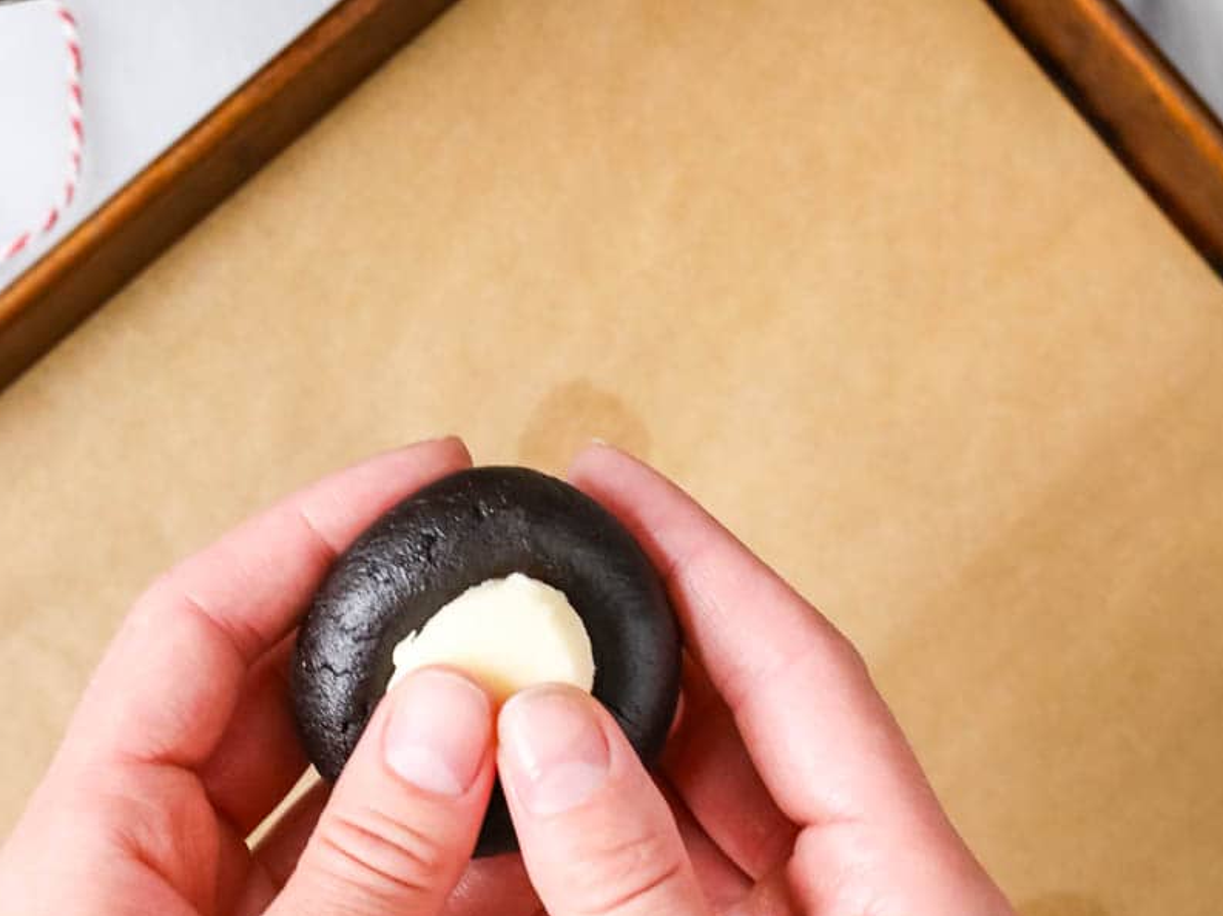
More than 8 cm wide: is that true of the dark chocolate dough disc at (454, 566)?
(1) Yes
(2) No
2
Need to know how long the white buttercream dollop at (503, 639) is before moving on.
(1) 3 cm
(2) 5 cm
1
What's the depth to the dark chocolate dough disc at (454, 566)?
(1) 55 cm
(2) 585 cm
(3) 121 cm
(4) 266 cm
1
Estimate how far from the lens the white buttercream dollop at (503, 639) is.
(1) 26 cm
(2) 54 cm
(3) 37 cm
2
